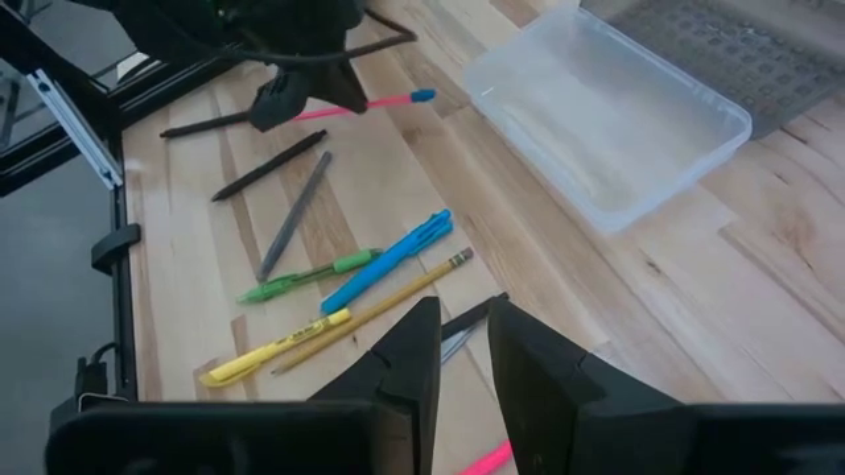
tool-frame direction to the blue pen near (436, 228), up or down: down
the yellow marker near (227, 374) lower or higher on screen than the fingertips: lower
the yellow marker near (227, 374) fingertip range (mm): 311
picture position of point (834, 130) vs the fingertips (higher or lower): higher
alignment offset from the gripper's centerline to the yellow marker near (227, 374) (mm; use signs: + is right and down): -171, 171
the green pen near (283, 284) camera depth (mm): 383
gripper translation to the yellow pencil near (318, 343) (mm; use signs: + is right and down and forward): -94, 145, 200
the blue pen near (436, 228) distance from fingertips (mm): 258
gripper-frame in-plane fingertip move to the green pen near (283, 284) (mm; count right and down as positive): -135, 116
